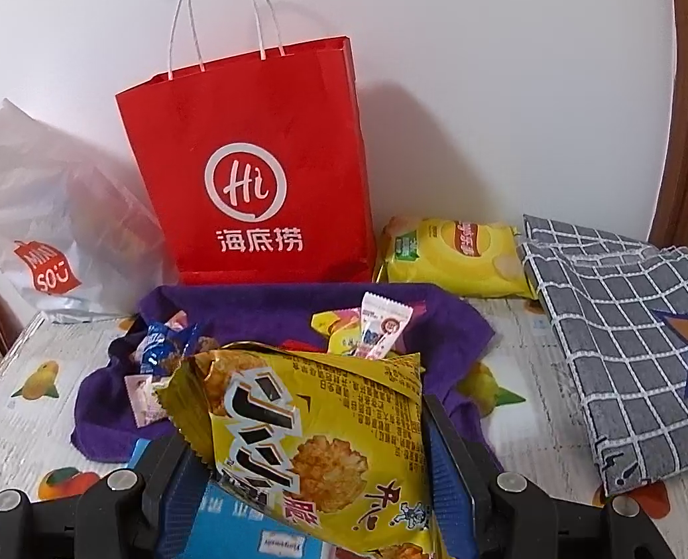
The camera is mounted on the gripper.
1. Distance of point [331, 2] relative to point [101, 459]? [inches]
around 20.8 in
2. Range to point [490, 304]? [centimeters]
around 43.7 cm
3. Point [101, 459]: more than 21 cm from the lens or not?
yes
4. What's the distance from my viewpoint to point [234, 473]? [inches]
around 3.3 in
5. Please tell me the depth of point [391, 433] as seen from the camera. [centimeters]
around 9.5 cm
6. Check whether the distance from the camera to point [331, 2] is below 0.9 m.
yes
